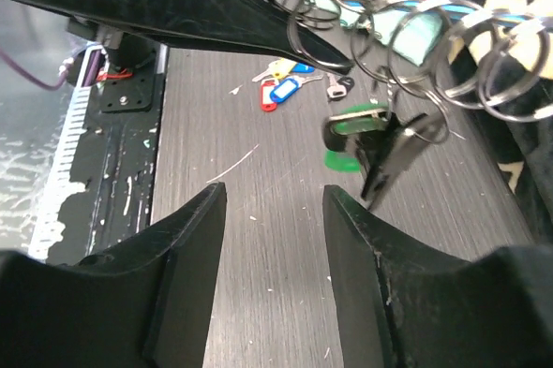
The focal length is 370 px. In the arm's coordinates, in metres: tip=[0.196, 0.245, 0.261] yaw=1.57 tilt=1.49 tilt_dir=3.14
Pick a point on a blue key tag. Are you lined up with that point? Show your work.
Blue key tag: at (289, 86)
Where the gripper would land if lowered straight down: (278, 314)
Gap right in the picture ≈ 0.016 m
Gap up in the picture ≈ 0.287 m
Picture right, in the arm's axes = (cos(yaw), sin(yaw)) = (cos(1.57), sin(1.57)) = (0.001, 1.000)
Picture up, in the arm's axes = (-sin(yaw), cos(yaw)) = (-1.000, 0.001)
Move = gap right × picture right + gap up × picture up = 0.016 × (0.001, 1.000) + 0.287 × (-1.000, 0.001) = (-0.287, 0.016) m
New position = tip + move = (0.196, 0.245) + (-0.287, 0.016) = (-0.091, 0.261) m
Length of the move = √((-0.287)² + 0.016²) = 0.287 m
Lined up (within 0.02 m)? 0.287 ≥ 0.02, so no
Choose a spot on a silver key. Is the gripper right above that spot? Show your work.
Silver key: at (336, 91)
Where the gripper would land if lowered straight down: (278, 314)
Gap right in the picture ≈ 0.081 m
Gap up in the picture ≈ 0.277 m
Picture right, in the arm's axes = (cos(yaw), sin(yaw)) = (cos(1.57), sin(1.57)) = (0.001, 1.000)
Picture up, in the arm's axes = (-sin(yaw), cos(yaw)) = (-1.000, 0.001)
Move = gap right × picture right + gap up × picture up = 0.081 × (0.001, 1.000) + 0.277 × (-1.000, 0.001) = (-0.277, 0.081) m
New position = tip + move = (0.196, 0.245) + (-0.277, 0.081) = (-0.081, 0.326) m
Length of the move = √((-0.277)² + 0.081²) = 0.289 m
Lined up (within 0.02 m)? 0.289 ≥ 0.02, so no
